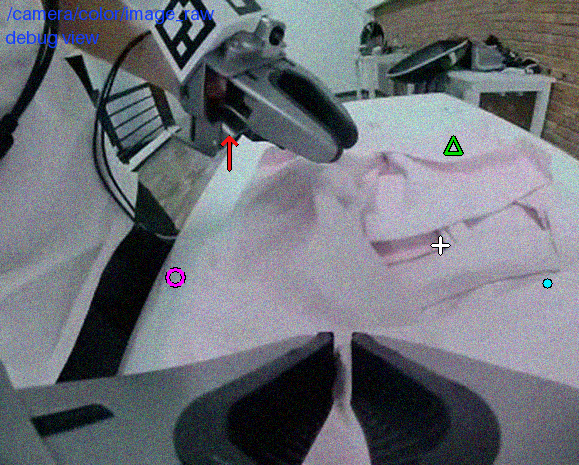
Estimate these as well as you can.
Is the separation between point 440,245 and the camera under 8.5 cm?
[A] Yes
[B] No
B
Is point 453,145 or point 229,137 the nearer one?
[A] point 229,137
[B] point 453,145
A
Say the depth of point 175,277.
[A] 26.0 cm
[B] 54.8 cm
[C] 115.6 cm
A
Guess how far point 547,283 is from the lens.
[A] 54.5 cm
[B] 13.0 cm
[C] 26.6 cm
B
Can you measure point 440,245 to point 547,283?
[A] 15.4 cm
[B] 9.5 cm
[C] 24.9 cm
B
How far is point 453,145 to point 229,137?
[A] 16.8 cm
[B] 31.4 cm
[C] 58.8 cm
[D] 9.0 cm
B
